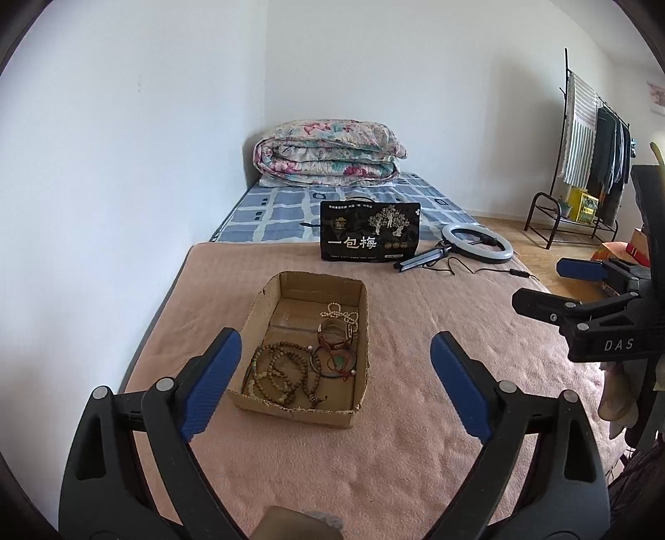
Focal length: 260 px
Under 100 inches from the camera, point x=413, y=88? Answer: yes
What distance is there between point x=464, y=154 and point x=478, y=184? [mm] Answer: about 286 millimeters
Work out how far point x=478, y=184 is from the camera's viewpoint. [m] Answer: about 1.756 meters
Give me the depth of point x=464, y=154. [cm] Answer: about 162.7 centimeters
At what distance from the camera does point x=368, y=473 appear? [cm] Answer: about 22.8 centimeters
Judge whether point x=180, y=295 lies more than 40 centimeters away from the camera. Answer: yes
